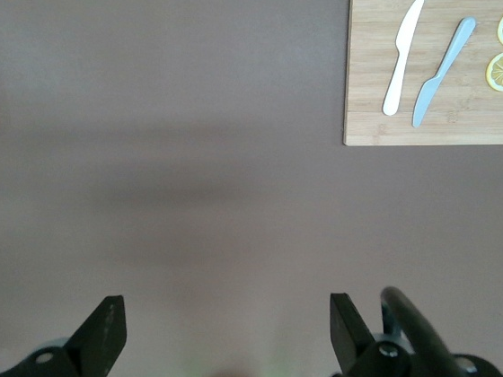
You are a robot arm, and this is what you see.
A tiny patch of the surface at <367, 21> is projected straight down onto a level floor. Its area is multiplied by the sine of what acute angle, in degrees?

89°

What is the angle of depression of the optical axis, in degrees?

74°

